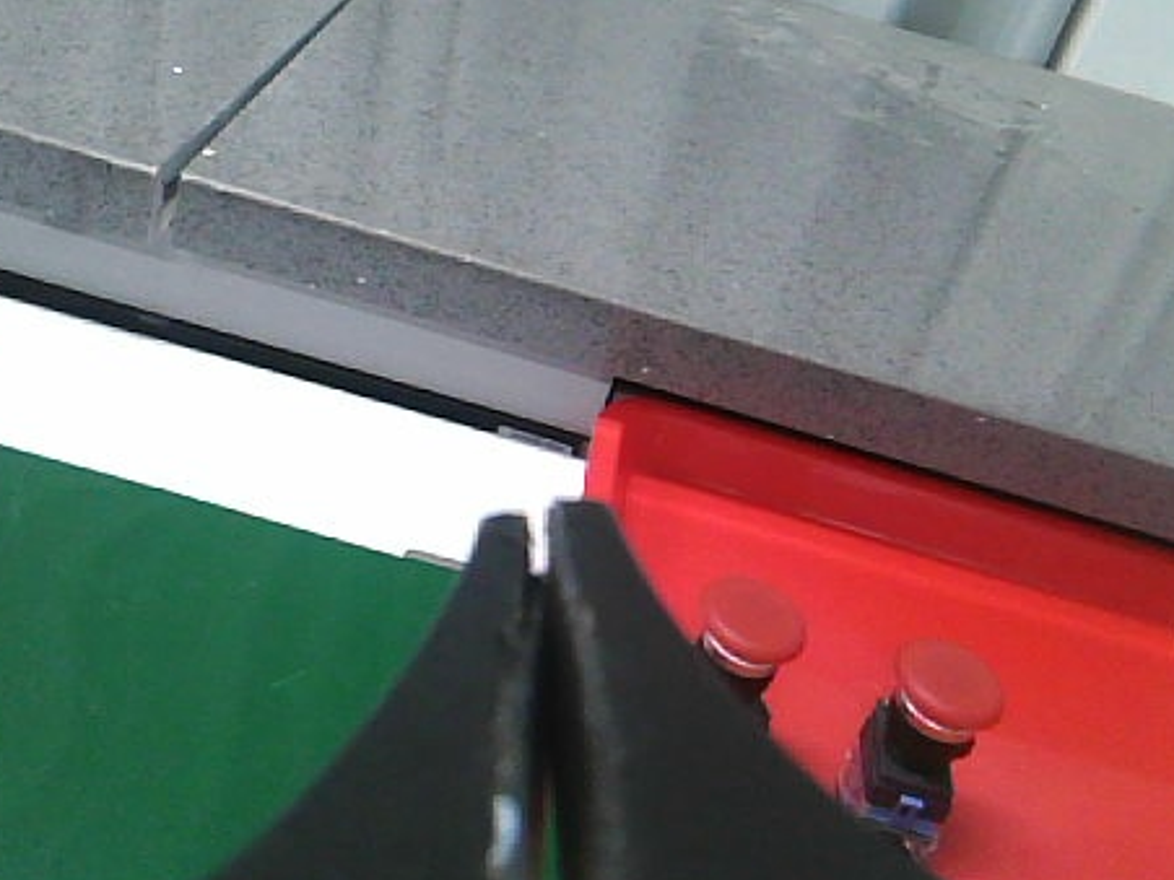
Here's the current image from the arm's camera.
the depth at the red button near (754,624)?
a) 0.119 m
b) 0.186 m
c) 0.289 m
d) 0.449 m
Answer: d) 0.449 m
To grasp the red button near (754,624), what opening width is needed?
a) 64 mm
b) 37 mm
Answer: b) 37 mm
